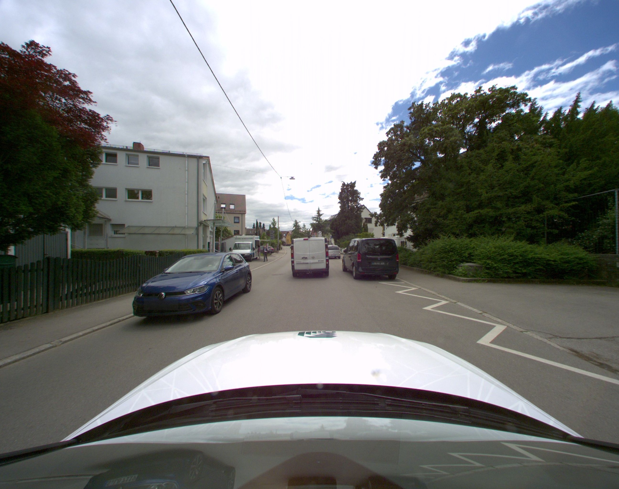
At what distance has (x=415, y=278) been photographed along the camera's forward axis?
33.7 feet

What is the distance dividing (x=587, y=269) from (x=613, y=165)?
331 inches

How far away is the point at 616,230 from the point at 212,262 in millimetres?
15022

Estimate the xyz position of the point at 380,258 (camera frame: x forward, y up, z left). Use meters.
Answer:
(9.89, -0.63, -2.86)

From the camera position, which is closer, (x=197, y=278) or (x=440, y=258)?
(x=197, y=278)

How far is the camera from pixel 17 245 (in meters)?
5.36

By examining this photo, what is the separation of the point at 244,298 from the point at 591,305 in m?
8.53

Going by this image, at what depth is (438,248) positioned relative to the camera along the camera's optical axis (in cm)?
1046

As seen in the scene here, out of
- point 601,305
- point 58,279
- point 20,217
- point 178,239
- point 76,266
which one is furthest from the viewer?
point 178,239

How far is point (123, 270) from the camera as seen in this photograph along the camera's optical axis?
308 inches

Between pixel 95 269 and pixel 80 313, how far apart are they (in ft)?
6.00

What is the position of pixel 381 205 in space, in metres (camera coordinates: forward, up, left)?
(16.73, 2.68, -4.88)

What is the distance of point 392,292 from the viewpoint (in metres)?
7.20

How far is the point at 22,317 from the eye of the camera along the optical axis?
16.6 ft

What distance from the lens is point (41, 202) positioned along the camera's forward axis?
4.93m

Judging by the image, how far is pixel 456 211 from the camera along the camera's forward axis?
1166cm

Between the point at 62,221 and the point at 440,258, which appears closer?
the point at 62,221

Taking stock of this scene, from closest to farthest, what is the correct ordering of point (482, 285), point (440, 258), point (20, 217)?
1. point (20, 217)
2. point (482, 285)
3. point (440, 258)

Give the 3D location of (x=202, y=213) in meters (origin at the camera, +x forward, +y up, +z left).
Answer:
(19.80, 2.48, 9.53)

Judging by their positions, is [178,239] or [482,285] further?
[178,239]

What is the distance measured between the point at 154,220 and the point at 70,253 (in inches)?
334

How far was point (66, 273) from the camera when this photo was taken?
601 centimetres

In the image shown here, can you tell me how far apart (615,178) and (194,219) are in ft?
86.4
